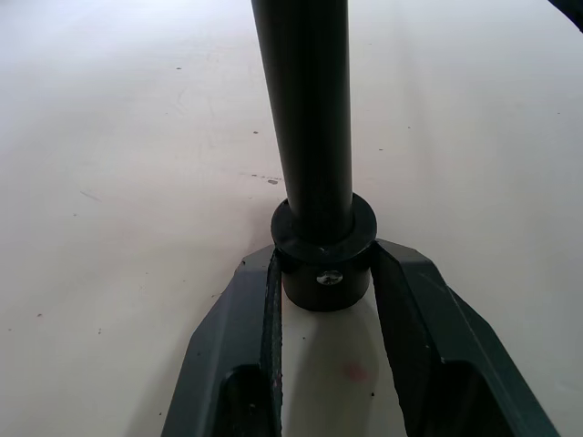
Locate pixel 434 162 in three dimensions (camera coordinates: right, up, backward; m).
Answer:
(0.059, 0.023, -0.149)

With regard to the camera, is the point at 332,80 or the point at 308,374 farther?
the point at 308,374

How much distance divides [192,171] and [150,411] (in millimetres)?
92

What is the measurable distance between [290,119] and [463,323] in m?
0.049

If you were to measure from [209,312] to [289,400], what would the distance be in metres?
0.037

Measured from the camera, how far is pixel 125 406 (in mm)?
90

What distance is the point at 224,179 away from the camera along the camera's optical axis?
0.145 metres

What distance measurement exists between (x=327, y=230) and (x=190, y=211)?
6.6 cm

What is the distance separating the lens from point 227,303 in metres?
0.070

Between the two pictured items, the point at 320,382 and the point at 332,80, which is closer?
the point at 332,80

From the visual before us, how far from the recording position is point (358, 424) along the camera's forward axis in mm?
84

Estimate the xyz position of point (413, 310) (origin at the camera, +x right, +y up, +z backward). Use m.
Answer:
(0.023, -0.017, -0.067)

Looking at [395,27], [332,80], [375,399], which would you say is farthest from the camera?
[395,27]

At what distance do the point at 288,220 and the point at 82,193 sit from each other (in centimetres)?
10.0

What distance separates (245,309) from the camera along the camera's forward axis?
67 millimetres

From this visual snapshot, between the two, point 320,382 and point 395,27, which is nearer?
point 320,382

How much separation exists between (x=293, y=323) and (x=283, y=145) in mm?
53

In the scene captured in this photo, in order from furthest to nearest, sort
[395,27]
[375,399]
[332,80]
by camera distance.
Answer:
[395,27]
[375,399]
[332,80]

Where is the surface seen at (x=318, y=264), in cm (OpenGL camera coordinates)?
(0.7, -1.1, -8.7)

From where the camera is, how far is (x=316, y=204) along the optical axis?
82 millimetres

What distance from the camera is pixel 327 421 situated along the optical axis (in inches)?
3.37

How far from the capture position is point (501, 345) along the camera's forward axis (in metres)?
0.063

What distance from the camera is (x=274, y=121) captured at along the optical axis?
7.4 centimetres
